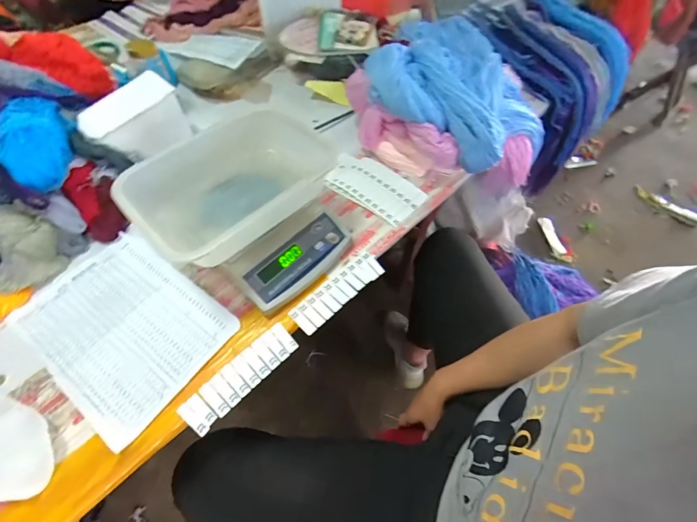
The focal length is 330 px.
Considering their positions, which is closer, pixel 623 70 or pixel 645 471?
pixel 645 471

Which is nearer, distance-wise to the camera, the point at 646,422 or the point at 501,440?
the point at 646,422

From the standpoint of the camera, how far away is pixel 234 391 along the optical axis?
0.440 m

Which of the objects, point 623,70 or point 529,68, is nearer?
point 529,68

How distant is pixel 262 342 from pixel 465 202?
0.780 metres

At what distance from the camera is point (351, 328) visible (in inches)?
45.10

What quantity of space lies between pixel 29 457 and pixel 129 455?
0.112 m

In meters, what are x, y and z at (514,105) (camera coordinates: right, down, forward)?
(0.318, -0.297, 0.629)

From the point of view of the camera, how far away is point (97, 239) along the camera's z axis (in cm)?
56.7

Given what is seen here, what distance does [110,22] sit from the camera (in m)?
1.016

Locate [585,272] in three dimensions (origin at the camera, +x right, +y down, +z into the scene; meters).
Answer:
(0.957, 0.045, 1.329)

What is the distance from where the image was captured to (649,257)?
1.338 meters

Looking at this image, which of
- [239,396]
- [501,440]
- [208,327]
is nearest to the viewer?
[501,440]

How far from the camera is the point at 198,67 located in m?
0.842

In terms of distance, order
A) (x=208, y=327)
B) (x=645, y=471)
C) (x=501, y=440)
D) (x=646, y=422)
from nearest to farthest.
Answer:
(x=645, y=471), (x=646, y=422), (x=501, y=440), (x=208, y=327)

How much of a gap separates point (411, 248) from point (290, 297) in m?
0.733

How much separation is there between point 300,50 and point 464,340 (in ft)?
2.648

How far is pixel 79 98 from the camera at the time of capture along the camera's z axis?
0.686 m

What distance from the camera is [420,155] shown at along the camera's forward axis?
0.599 meters

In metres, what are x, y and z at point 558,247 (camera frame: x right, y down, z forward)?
(0.870, -0.055, 1.364)

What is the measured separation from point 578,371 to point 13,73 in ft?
3.196

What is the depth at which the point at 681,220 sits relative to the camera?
56.93 inches

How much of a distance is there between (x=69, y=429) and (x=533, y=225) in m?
1.569
